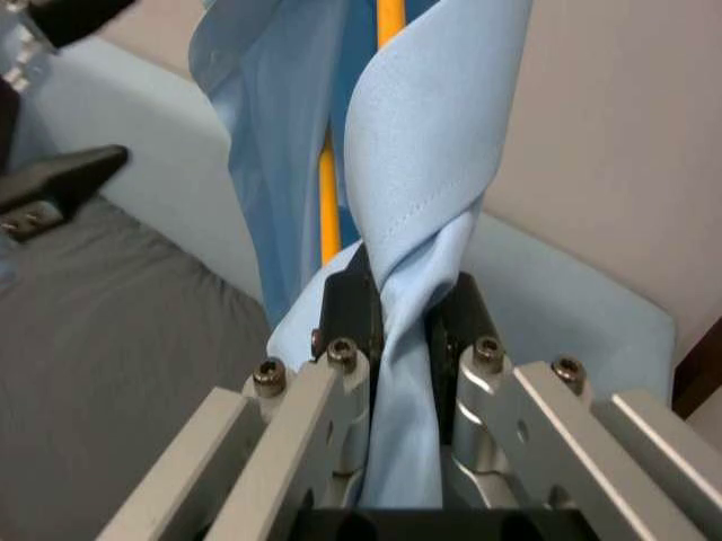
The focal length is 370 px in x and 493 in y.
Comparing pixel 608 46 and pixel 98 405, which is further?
pixel 98 405

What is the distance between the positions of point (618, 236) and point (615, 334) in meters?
0.128

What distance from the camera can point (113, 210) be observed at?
1185 millimetres

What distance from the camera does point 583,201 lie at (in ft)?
2.058

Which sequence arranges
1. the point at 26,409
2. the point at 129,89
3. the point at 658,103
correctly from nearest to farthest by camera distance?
1. the point at 658,103
2. the point at 26,409
3. the point at 129,89

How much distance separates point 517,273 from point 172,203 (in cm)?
92.7

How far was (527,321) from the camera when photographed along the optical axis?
652 millimetres

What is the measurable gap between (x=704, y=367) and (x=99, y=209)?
1.541 metres

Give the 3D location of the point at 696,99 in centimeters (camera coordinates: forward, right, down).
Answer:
(49.7, 46.7, -17.6)

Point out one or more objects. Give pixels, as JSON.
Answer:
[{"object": "cloth", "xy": [412, 260]}]

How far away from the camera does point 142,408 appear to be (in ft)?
2.584

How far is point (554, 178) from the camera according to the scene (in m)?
0.636

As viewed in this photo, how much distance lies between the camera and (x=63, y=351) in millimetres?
843

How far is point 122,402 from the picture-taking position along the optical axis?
31.14 inches

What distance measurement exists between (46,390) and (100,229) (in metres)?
0.461

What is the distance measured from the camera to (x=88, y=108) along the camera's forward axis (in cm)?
109.2

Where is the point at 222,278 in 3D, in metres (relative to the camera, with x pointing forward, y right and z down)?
(1.064, -0.395, 0.018)

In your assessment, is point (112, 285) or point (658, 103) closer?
point (658, 103)
